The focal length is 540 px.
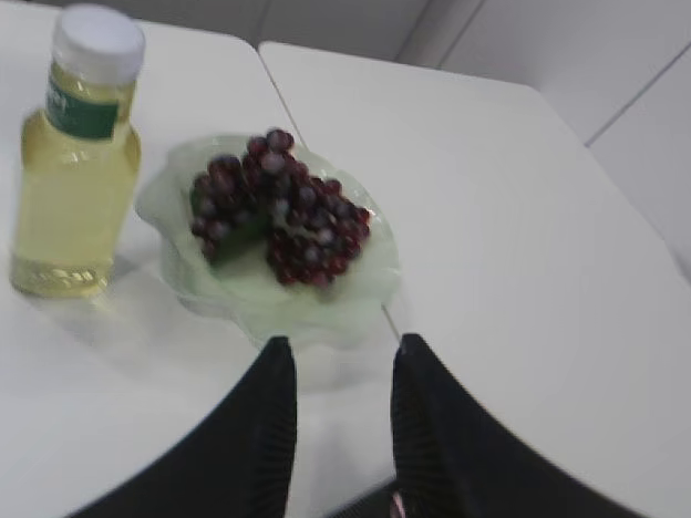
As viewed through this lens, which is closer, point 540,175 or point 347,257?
point 347,257

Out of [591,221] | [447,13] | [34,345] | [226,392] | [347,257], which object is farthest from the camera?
[447,13]

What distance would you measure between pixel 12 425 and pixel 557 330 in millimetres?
509

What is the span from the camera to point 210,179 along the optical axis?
419mm

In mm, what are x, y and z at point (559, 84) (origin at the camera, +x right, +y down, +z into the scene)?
(391, -319, 985)

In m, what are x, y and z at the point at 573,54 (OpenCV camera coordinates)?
(0.405, -0.364, 0.959)

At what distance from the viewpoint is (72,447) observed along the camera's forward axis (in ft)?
1.062

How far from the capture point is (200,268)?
0.435 metres

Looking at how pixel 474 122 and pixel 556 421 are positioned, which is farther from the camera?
pixel 474 122

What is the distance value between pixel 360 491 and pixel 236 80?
1.508ft

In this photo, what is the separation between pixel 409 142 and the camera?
2.346 feet

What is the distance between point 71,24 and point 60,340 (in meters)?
0.206

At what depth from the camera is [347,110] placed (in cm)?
69.6

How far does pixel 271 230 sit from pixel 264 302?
0.202 ft

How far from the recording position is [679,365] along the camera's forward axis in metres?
0.663

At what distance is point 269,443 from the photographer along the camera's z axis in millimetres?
85

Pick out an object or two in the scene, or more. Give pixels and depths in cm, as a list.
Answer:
- grape (279, 214): 44.4 cm

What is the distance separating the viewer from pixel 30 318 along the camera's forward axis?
35.9 cm
